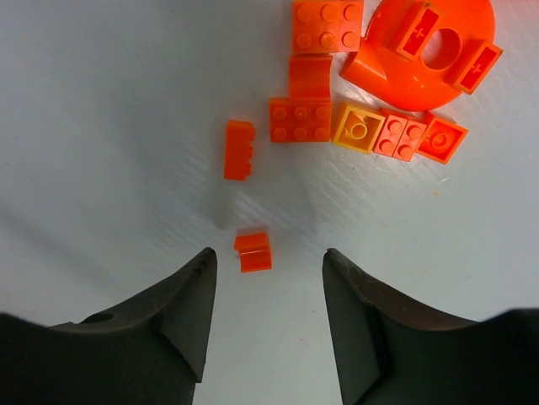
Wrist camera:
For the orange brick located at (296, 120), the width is 1.5 cm.
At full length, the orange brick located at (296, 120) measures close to 2.3 cm.
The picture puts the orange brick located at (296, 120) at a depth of 12.9 cm.
